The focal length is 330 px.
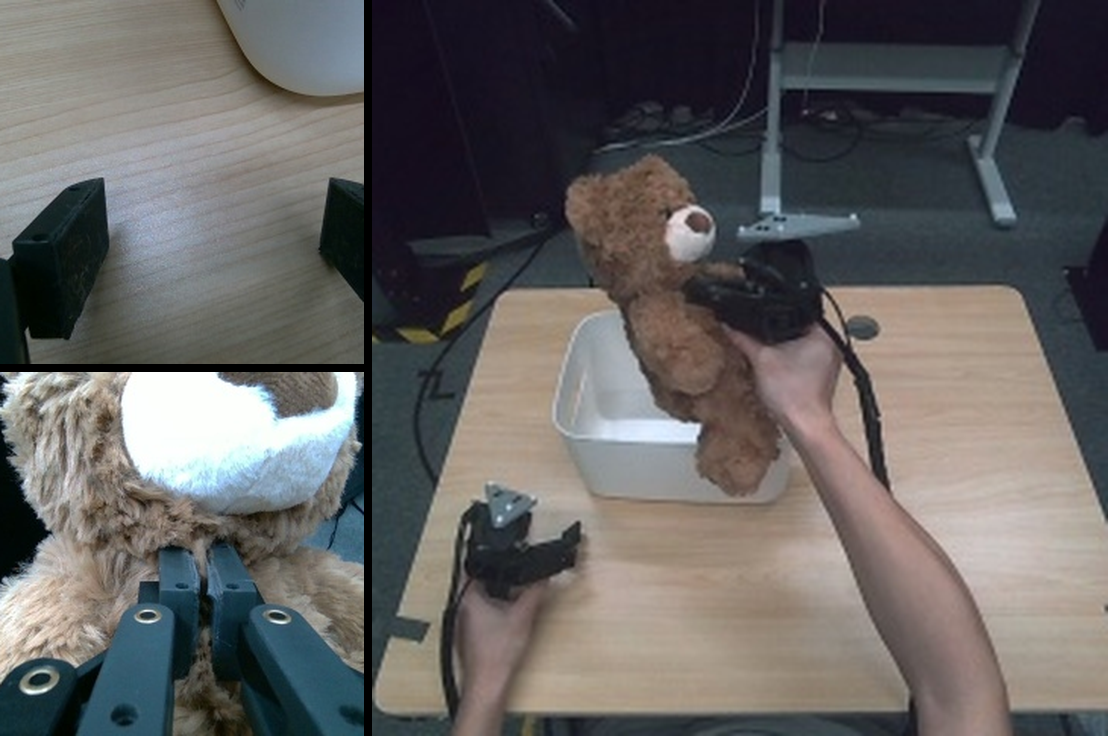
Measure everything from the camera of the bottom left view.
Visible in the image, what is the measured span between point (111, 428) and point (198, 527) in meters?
0.047

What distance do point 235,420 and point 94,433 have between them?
0.048m

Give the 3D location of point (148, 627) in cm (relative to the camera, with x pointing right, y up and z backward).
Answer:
(-0.8, -1.7, -7.6)

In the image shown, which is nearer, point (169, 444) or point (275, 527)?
point (169, 444)

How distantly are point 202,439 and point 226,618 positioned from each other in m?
0.058

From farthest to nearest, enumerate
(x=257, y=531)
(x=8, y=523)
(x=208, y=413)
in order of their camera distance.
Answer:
1. (x=8, y=523)
2. (x=257, y=531)
3. (x=208, y=413)

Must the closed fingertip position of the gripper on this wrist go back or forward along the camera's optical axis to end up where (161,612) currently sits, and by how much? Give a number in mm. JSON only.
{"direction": "back", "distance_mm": 31}

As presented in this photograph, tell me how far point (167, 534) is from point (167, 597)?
0.038m

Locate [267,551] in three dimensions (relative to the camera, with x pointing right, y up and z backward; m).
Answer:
(0.038, 0.001, -0.148)

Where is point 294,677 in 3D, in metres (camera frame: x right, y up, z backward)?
(0.021, -0.023, -0.061)

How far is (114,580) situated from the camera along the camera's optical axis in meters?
0.130

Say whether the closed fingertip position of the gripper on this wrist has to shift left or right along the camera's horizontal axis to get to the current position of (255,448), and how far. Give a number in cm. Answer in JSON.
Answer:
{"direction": "right", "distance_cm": 2.0}

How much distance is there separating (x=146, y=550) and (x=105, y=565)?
19 mm

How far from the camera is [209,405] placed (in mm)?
106

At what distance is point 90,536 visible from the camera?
0.423ft

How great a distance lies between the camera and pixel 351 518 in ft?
5.102

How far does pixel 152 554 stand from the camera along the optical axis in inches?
5.07

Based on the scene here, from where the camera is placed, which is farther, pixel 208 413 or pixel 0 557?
pixel 0 557

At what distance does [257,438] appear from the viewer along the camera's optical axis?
10.4cm

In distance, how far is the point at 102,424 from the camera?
114mm

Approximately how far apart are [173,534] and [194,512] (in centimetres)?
1.2

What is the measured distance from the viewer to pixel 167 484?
0.118 m

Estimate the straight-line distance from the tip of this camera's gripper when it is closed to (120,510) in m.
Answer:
0.036

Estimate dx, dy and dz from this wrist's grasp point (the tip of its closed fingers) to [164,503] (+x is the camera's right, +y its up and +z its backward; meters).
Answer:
(-0.010, 0.025, -0.009)

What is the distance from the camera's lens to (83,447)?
0.384 ft

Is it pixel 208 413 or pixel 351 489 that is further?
pixel 351 489

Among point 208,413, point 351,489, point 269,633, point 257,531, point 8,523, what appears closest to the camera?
point 269,633
